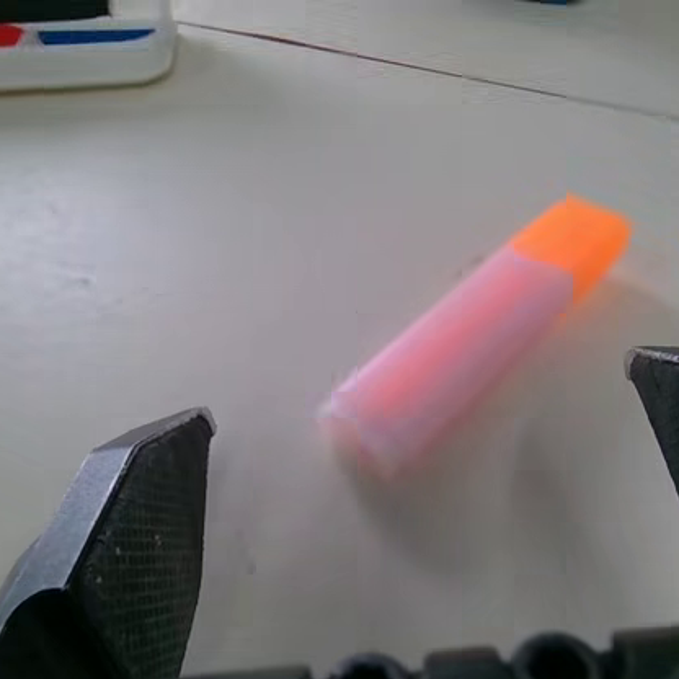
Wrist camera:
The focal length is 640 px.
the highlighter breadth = 2.3 cm
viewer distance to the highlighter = 13.7 cm
